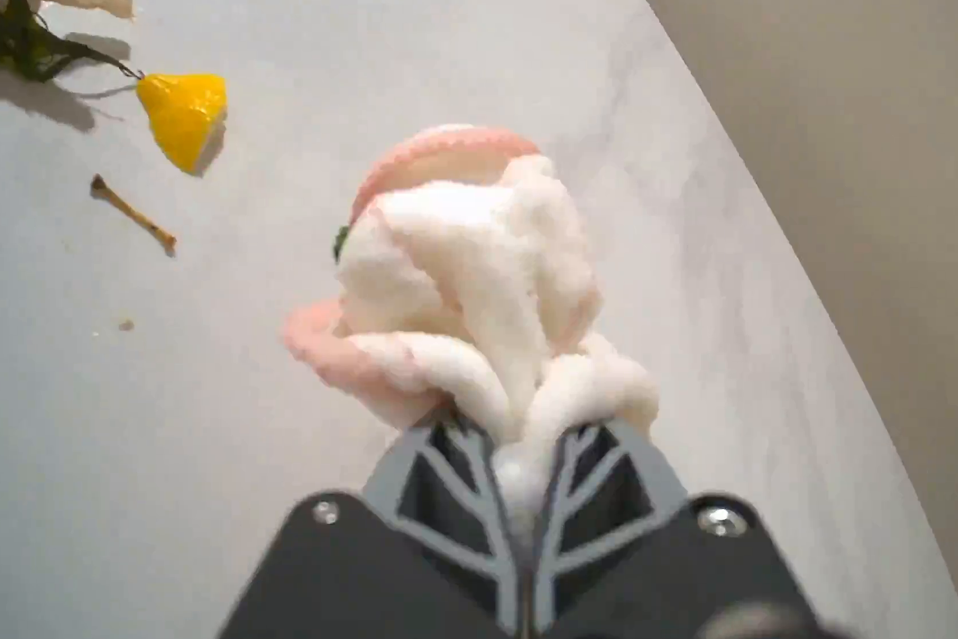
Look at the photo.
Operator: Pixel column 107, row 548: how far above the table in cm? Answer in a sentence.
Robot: Relative to the table, the height of pixel column 107, row 548 is 0.0 centimeters.
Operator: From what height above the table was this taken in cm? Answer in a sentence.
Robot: The lens's height over the table is 15.1 centimeters.
